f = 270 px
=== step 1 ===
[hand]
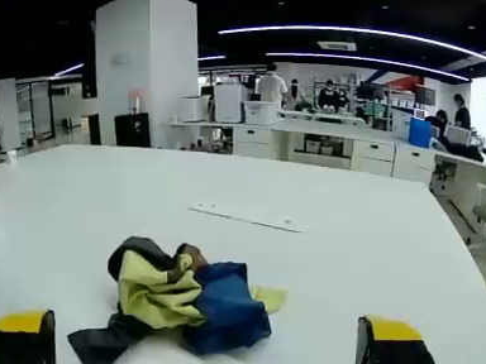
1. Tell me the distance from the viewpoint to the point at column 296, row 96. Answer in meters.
Approximately 5.6 m.
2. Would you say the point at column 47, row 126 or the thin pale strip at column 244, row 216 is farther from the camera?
The point at column 47, row 126, I'd say.
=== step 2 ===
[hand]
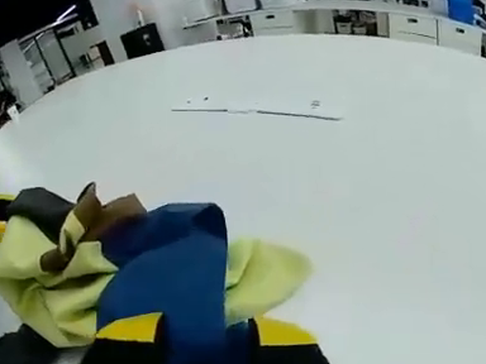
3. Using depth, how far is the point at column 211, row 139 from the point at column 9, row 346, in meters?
My estimate is 0.3 m.
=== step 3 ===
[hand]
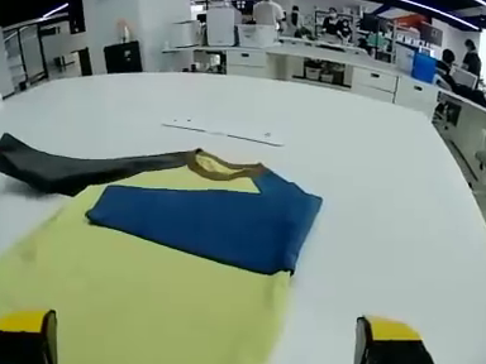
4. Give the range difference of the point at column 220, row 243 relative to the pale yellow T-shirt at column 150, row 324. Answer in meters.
0.1 m.
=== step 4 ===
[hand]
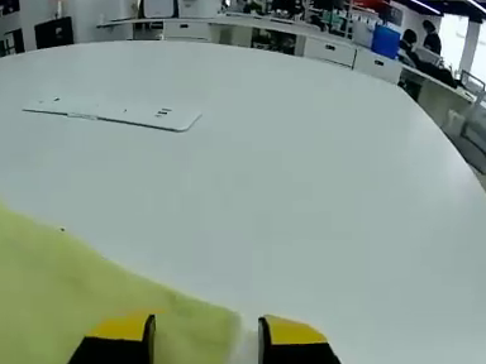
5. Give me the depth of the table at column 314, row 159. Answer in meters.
Looks like 0.3 m.
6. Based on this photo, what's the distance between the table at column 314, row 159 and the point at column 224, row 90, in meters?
Around 0.2 m.
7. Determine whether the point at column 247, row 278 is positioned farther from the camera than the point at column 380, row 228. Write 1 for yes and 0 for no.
0
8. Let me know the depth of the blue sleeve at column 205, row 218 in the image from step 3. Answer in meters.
Estimated at 0.3 m.
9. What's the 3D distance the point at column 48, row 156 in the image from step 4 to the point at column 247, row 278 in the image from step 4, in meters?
Roughly 0.2 m in a straight line.
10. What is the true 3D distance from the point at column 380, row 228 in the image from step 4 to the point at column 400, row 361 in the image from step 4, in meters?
It's about 0.1 m.
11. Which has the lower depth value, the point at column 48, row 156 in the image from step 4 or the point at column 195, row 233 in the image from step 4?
It looks like the point at column 195, row 233 in the image from step 4 is nearer.
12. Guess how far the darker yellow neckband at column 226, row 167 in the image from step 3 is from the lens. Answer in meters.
0.5 m, roughly.
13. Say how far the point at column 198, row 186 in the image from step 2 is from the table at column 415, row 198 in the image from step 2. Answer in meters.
I get 0.2 m.
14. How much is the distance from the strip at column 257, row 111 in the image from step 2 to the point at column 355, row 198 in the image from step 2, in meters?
Around 0.2 m.
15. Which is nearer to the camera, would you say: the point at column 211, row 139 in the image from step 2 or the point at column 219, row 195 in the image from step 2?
the point at column 219, row 195 in the image from step 2
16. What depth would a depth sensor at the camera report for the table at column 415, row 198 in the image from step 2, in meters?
Looks like 0.2 m.
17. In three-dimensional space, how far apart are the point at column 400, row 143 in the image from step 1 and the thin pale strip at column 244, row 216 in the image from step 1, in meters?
2.1 m
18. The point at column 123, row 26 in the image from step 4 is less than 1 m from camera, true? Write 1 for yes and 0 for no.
0
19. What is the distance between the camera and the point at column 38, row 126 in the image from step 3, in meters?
Close to 0.7 m.
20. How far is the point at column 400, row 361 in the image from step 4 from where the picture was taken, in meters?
About 0.1 m.
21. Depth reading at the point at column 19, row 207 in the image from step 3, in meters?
Maybe 0.3 m.
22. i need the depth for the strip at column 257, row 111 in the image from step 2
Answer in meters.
It's about 0.4 m away.
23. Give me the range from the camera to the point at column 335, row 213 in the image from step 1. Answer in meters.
Its depth is about 0.7 m.
